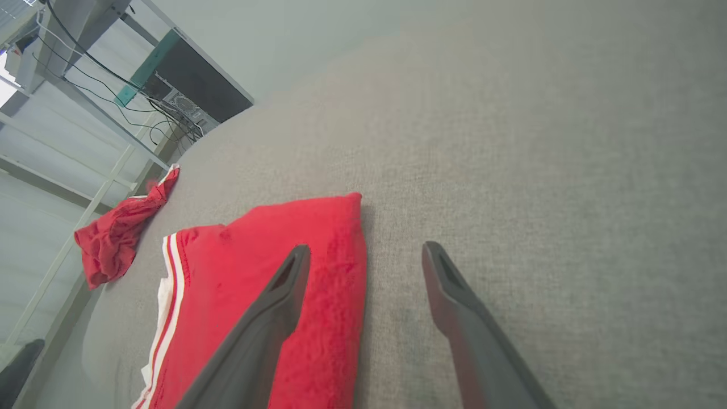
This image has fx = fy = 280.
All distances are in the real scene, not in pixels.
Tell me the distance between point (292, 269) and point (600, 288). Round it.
12 cm or so.
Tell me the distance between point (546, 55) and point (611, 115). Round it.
6 cm or so.
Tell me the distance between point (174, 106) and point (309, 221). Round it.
132 cm or so.
